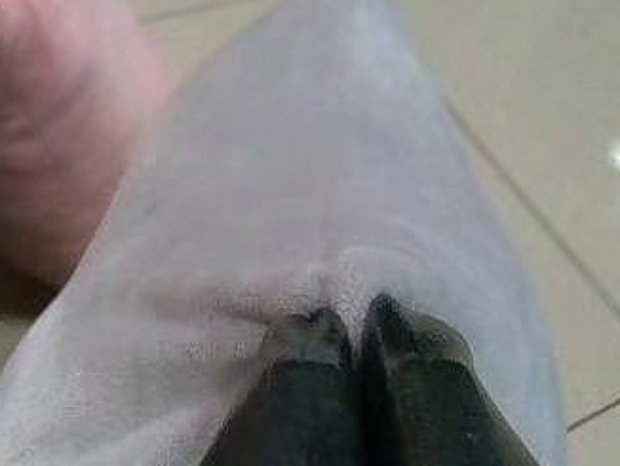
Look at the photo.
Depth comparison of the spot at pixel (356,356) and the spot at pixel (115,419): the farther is the spot at pixel (115,419).
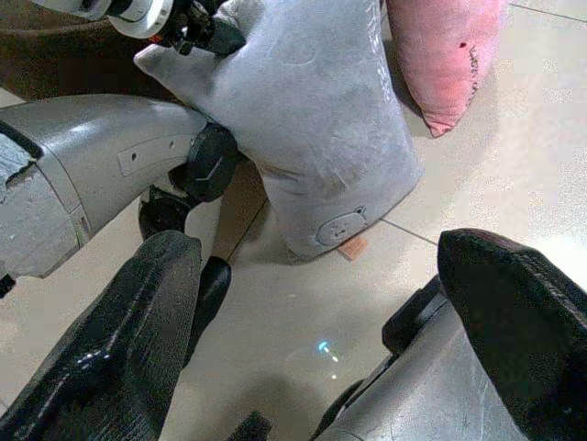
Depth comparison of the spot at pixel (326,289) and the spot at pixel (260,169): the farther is the spot at pixel (326,289).
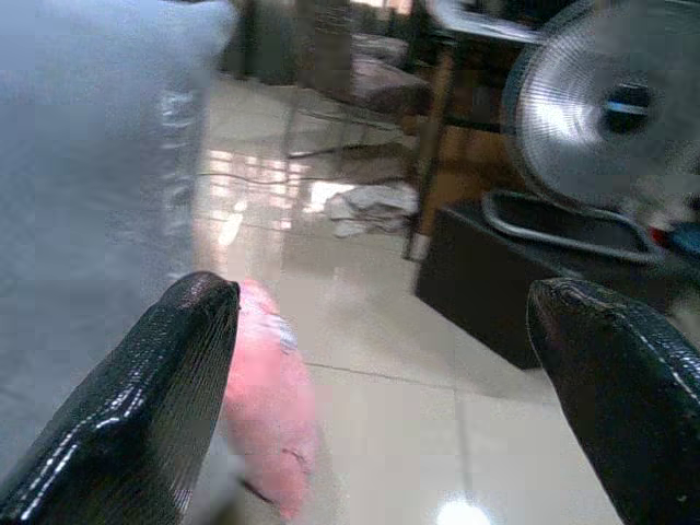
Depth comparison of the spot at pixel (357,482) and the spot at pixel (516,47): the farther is the spot at pixel (516,47).
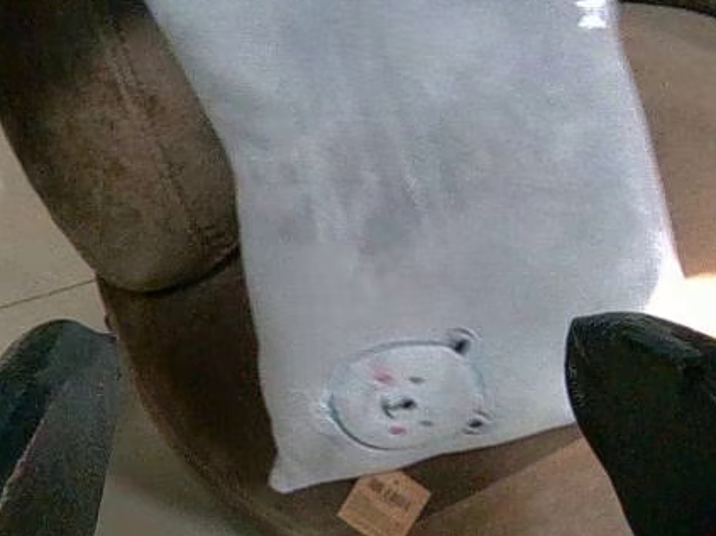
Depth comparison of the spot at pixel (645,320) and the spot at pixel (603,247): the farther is the spot at pixel (603,247).
